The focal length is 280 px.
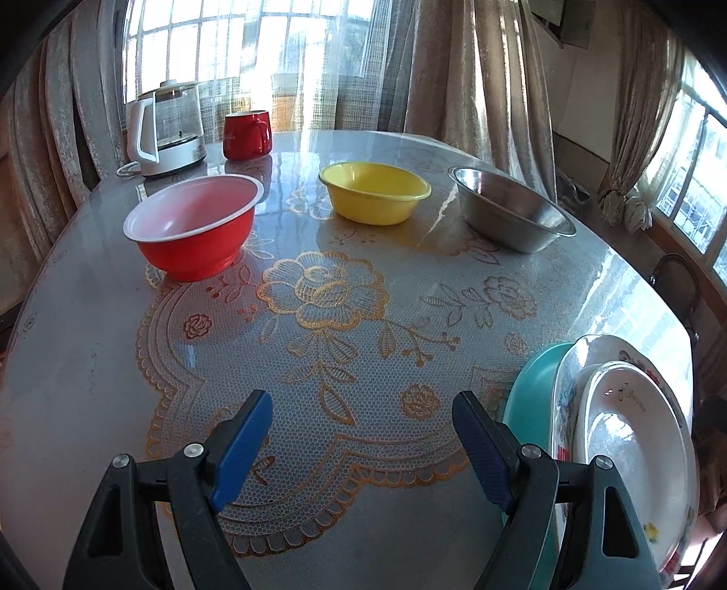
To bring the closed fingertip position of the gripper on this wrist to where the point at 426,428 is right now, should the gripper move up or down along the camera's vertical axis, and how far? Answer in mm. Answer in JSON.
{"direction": "down", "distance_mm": 24}

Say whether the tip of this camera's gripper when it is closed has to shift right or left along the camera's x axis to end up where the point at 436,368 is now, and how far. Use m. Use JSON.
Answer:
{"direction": "right", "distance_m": 0.046}

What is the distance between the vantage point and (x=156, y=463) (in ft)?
0.199

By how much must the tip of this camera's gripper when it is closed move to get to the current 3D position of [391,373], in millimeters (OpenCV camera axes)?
(18, -2, 25)

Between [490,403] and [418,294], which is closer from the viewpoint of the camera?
[490,403]

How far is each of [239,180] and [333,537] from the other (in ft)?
0.846

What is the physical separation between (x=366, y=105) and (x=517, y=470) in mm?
1152

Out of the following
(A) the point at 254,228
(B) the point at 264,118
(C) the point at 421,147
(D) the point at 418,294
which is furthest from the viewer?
(C) the point at 421,147

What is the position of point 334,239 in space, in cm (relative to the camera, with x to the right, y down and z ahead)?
(-2.3, -6.9, 24.3)

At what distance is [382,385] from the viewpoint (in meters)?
0.150

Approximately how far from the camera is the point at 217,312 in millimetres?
170

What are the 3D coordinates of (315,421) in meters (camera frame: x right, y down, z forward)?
(-0.022, 0.052, 0.130)

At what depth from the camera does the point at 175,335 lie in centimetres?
15.2

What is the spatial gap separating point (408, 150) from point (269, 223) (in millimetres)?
461

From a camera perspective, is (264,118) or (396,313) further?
(264,118)

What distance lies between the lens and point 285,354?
15.6 cm

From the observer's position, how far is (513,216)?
23.5 cm

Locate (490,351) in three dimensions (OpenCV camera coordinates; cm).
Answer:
(8.9, 2.4, 17.5)

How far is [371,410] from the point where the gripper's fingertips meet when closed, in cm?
1.7

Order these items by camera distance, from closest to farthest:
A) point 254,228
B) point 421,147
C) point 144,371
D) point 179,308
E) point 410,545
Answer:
point 410,545
point 144,371
point 179,308
point 254,228
point 421,147

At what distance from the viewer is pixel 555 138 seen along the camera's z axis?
5.109ft

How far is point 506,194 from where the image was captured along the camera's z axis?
0.315 metres

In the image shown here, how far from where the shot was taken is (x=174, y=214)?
195mm

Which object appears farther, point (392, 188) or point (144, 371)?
point (392, 188)

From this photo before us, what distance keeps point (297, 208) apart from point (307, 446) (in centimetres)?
24.3

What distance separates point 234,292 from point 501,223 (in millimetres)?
258

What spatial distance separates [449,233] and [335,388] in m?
0.218
